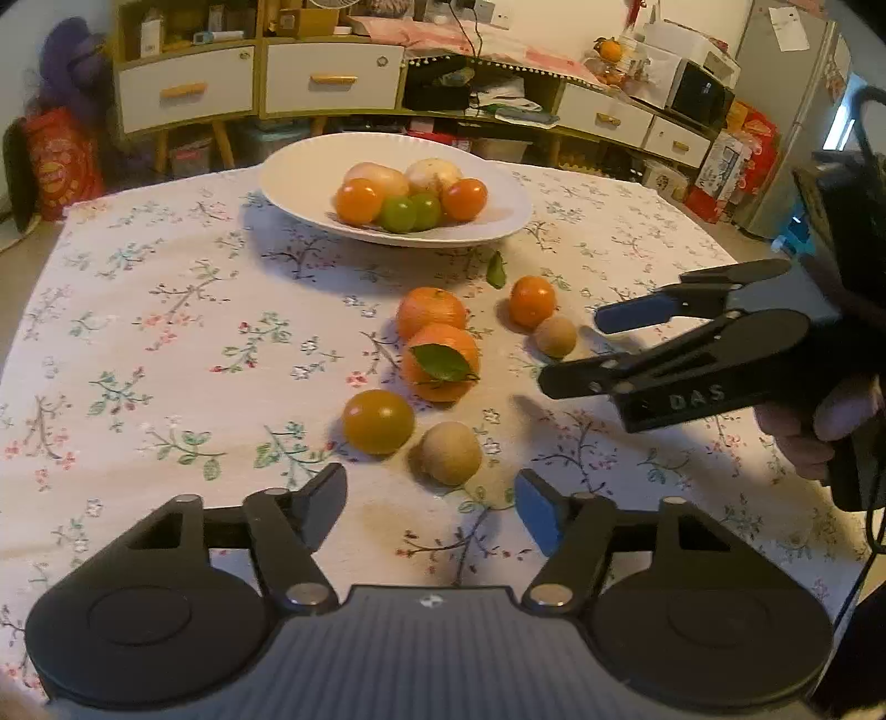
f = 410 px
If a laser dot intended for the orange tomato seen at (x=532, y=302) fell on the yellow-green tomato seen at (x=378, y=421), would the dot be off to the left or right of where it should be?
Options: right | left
left
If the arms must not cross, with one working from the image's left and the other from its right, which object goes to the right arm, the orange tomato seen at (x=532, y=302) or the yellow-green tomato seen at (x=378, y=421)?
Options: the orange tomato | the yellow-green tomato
the orange tomato
